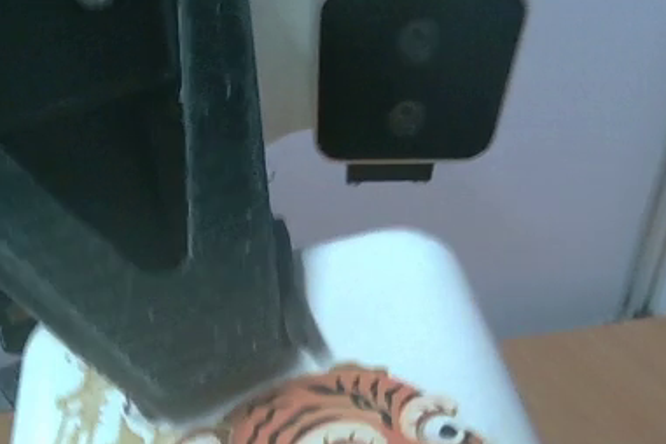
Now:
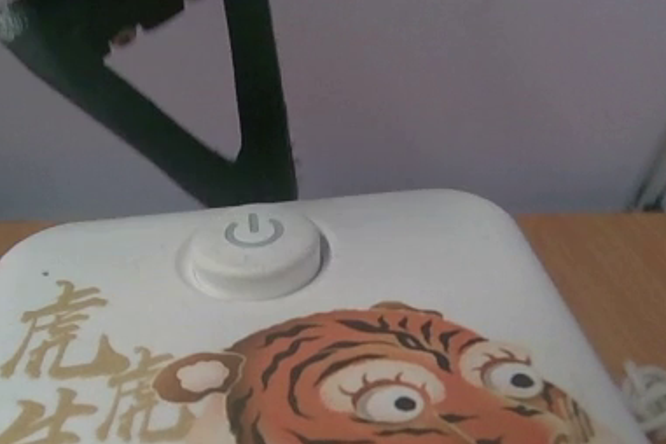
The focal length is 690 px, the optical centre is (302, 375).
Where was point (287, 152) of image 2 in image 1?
moved
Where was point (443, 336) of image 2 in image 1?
moved
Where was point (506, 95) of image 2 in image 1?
[480, 234]
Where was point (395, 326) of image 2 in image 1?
moved
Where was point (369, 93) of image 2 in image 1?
hidden
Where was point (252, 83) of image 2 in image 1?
moved
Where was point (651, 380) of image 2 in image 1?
out of view
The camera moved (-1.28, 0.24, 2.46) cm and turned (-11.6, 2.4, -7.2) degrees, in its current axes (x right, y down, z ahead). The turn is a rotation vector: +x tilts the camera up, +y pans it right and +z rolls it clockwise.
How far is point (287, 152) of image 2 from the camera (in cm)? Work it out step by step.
In image 1: it moved, so can't triangulate
Depth by eye ≈ 15.0 cm
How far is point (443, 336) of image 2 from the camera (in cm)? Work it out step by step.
In image 1: it moved, so can't triangulate
Depth by eye ≈ 7.6 cm
